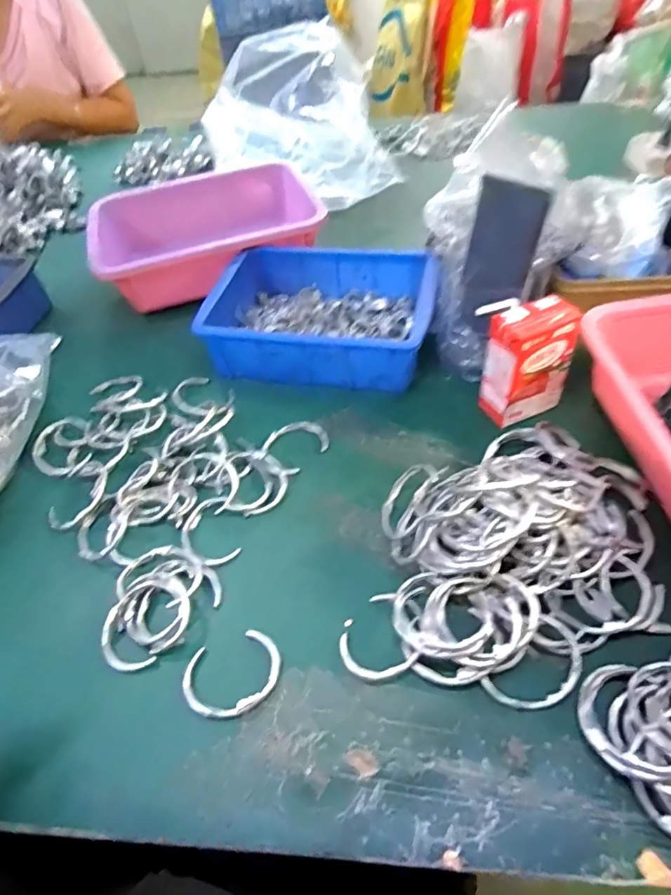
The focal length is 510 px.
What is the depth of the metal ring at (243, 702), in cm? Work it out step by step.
Edges: (183, 674), (280, 674)
Actual span ≈ 7.0 cm
Span in the image = 280 - 183 = 97 px
Depth = focal length × actual span / span in the image = 510 × 7.0 / 97 = 36.8 cm
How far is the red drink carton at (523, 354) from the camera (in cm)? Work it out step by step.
Edges: (539, 300), (519, 422)
Actual span ≈ 11.5 cm
Span in the image = √((539 - 519)² + (422 - 300)²) = 124 px
Depth = focal length × actual span / span in the image = 510 × 11.5 / 124 = 47.3 cm
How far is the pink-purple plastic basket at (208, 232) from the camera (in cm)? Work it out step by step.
Edges: (88, 262), (327, 212)
Actual span ≈ 34.5 cm
Span in the image = √((327 - 88)² + (262 - 212)²) = 244 px
Depth = focal length × actual span / span in the image = 510 × 34.5 / 244 = 72.1 cm
